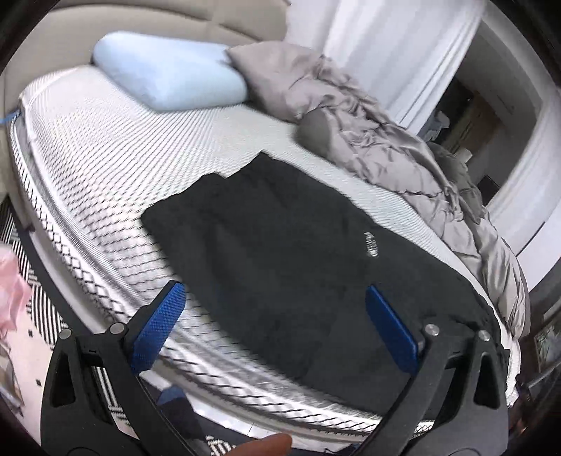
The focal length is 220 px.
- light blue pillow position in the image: (168, 74)
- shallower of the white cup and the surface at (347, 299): Not found.
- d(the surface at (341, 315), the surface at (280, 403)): 13.8 cm.
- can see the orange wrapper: False.
